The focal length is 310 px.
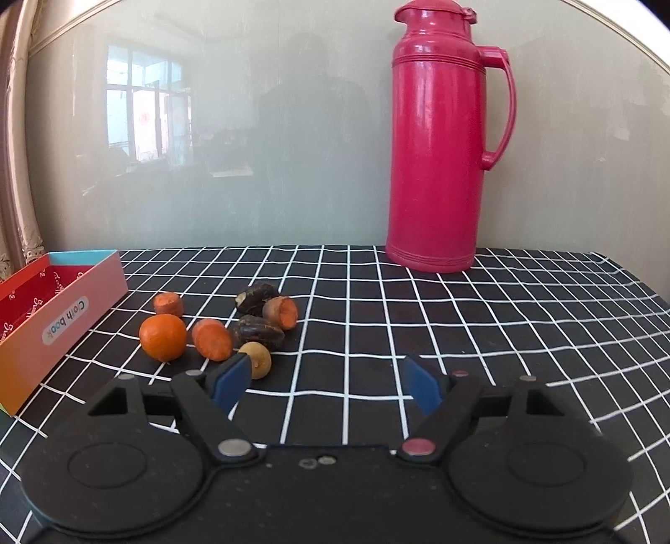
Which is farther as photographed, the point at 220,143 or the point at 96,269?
the point at 220,143

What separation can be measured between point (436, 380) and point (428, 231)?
0.315 m

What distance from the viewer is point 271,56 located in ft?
1.265

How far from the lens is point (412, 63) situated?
0.300 metres

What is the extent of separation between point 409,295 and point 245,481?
312 millimetres

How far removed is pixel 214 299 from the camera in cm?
33.4

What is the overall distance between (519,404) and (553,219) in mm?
563

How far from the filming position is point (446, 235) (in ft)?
1.230

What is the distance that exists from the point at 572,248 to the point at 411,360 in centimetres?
59.4

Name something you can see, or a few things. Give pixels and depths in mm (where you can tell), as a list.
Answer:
- pink thermos (440, 138): 329 mm
- orange (162, 337): 219 mm
- checked tablecloth (461, 335): 271 mm
- small tan fruit (258, 354)

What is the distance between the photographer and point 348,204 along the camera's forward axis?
0.485 metres

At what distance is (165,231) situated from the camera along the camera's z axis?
0.517 m

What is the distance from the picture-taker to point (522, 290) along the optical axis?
1.129 feet

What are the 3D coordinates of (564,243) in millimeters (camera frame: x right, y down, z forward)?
(461, -80, 481)

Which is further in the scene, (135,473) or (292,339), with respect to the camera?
(292,339)

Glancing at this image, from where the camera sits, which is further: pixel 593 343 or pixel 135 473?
pixel 593 343

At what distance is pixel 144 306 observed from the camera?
0.315 m

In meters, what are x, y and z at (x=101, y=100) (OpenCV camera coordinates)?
(-0.441, -0.356, 0.404)
